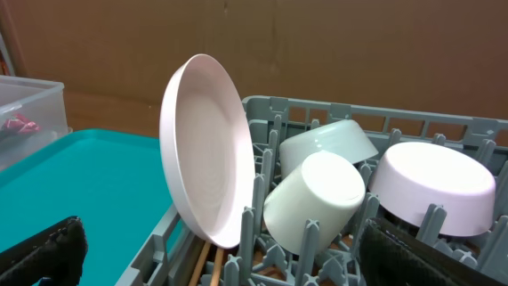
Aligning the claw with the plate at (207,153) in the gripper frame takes 0.016 m to the left and 0.080 m down.
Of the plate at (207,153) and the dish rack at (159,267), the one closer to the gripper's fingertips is the dish rack.
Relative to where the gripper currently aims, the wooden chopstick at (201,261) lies 0.020 m to the left and 0.154 m down.
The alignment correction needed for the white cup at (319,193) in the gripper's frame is 0.077 m to the right and 0.072 m down.
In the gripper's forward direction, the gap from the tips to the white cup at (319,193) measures 0.115 m.
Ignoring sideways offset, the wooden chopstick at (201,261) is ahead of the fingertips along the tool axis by 0.120 m.
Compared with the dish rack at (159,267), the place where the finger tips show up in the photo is higher.
